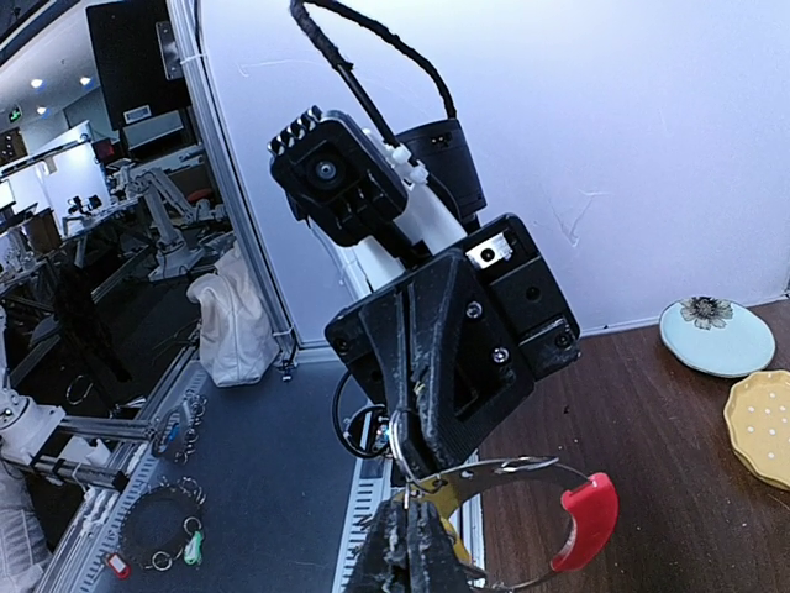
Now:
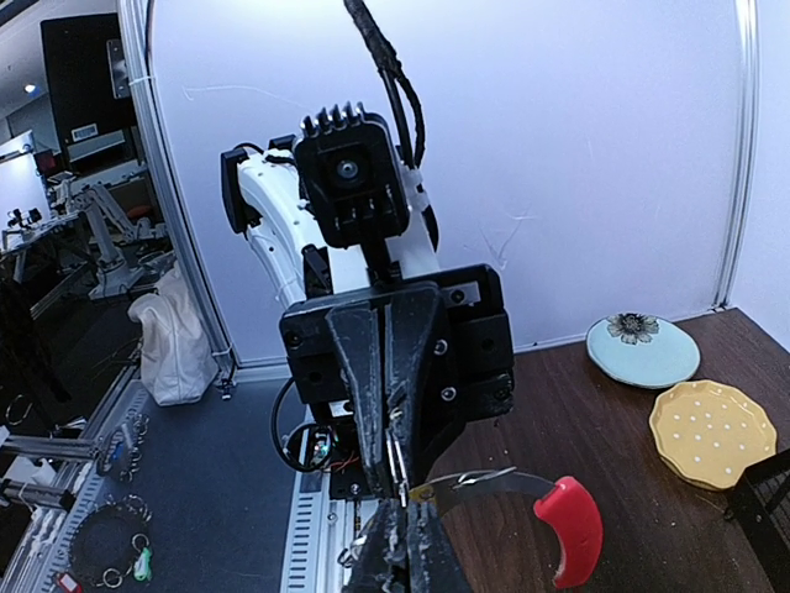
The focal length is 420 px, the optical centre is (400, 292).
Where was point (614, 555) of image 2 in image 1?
[682, 555]
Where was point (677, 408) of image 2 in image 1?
[751, 399]
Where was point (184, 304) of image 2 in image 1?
[244, 284]
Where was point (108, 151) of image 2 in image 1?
[166, 137]
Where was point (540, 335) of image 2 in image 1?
[611, 317]
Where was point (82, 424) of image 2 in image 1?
[141, 403]
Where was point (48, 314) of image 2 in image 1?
[110, 297]
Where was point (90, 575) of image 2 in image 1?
[140, 556]
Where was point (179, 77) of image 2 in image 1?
[232, 53]
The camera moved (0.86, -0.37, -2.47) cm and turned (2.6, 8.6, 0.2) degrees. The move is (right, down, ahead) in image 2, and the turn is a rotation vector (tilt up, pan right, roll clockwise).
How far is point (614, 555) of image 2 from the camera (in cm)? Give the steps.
In image 1: (682, 555)
Lens distortion: too large to triangulate
Estimated depth ≈ 34.5 cm
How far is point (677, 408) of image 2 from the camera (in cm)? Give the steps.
In image 1: (751, 399)
Lens distortion: too large to triangulate
Estimated depth ≈ 48.8 cm
